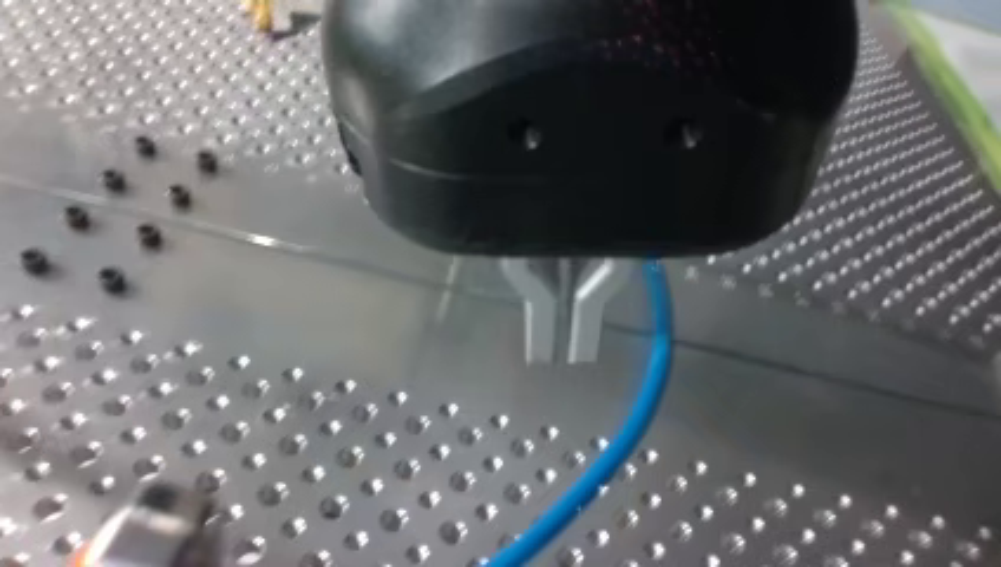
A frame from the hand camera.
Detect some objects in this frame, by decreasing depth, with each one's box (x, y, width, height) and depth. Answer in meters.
1. small black bolt: [196, 149, 24, 26], 0.343 m
2. small black bolt: [135, 135, 23, 23], 0.343 m
3. small black bolt: [168, 184, 23, 26], 0.322 m
4. small black bolt: [102, 170, 23, 24], 0.320 m
5. small black bolt: [137, 224, 26, 26], 0.300 m
6. small black bolt: [64, 206, 26, 26], 0.298 m
7. silver metal part: [0, 0, 1001, 567], 0.291 m
8. small black bolt: [97, 267, 30, 28], 0.279 m
9. small black bolt: [21, 248, 29, 28], 0.276 m

